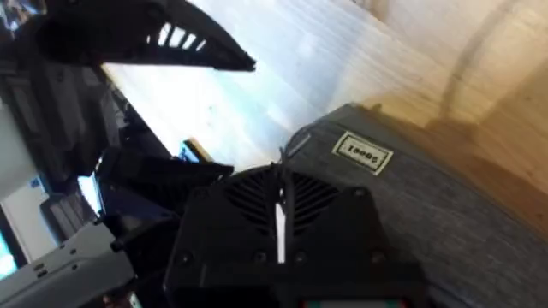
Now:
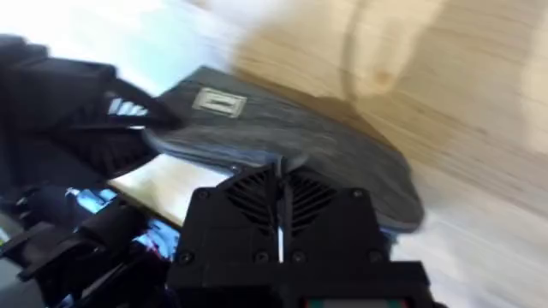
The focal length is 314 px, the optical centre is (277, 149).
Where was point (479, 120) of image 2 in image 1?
out of view
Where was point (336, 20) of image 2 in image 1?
out of view
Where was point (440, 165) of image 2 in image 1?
out of view
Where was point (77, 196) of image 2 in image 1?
hidden
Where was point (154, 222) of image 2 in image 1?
hidden
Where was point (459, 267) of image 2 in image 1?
out of view
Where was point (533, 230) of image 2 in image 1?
out of view
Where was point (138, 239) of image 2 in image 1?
hidden
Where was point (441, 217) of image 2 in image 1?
out of view
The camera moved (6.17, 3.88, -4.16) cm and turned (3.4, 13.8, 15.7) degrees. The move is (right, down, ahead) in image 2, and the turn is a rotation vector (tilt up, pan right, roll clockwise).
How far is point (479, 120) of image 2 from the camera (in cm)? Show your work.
In image 1: out of view, so can't triangulate
Depth by eye: about 22.5 cm
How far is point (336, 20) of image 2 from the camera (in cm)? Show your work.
In image 1: out of view, so can't triangulate
Depth by eye: about 23.7 cm
